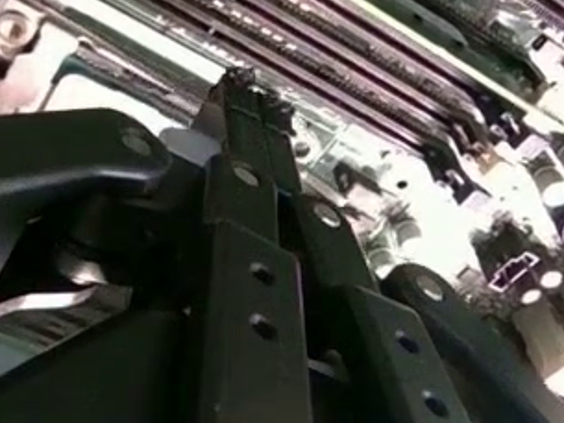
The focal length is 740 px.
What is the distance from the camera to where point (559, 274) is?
0.225m

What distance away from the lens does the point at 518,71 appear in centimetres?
18.2

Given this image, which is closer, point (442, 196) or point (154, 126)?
point (154, 126)

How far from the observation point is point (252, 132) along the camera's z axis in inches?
5.46

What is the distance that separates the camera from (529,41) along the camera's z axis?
0.190 metres

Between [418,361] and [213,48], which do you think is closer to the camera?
[418,361]

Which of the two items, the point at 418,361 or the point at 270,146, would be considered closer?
the point at 418,361

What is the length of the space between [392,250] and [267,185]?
11.5 centimetres

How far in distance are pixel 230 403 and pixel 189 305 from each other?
0.88 inches

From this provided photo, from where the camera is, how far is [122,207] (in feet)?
0.342

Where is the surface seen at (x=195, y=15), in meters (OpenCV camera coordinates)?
(-0.021, -0.047, 0.173)

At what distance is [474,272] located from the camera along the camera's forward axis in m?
0.238

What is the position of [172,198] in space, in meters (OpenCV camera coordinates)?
(-0.017, -0.002, 0.111)

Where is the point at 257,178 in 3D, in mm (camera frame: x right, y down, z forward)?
(-4, -6, 121)

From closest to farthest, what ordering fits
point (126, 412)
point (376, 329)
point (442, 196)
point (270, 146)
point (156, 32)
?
point (126, 412) → point (376, 329) → point (270, 146) → point (156, 32) → point (442, 196)

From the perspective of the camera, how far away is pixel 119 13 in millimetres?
173

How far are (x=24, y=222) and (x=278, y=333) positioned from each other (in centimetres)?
3.7

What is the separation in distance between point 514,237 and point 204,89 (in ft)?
0.335

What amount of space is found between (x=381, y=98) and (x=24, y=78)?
92mm

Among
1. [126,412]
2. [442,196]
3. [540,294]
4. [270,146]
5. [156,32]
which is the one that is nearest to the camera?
[126,412]

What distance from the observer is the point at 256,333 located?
0.081 metres

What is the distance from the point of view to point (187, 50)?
0.180 metres

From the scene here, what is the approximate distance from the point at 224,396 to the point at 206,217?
37 millimetres
